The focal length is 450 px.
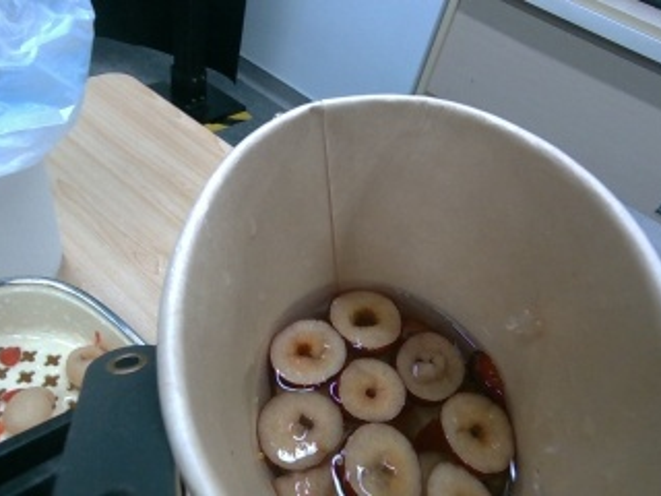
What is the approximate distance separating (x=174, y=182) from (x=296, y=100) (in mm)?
1403

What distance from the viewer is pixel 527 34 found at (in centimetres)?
119.6

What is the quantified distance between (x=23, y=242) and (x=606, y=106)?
4.325 ft

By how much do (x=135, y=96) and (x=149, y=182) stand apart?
173 millimetres

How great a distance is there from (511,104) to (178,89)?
3.686 ft

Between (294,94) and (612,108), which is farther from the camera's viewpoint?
(294,94)

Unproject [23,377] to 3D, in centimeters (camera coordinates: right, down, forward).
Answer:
(-14.4, 6.1, 21.5)

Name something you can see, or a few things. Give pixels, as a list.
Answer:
- paper cup (438, 300)

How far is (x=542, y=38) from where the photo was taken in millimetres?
1179

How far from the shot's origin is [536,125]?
1.30 m

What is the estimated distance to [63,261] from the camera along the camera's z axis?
0.39 m

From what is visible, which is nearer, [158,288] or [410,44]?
[158,288]

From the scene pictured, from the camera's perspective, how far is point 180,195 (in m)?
0.47

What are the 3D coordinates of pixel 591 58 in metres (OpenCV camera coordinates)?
(0.676, -0.489, 1.126)

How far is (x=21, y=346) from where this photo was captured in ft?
0.73

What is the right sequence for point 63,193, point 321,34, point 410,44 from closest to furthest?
point 63,193
point 410,44
point 321,34

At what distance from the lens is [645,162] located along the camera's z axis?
116.0 centimetres

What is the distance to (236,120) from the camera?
166.1 centimetres
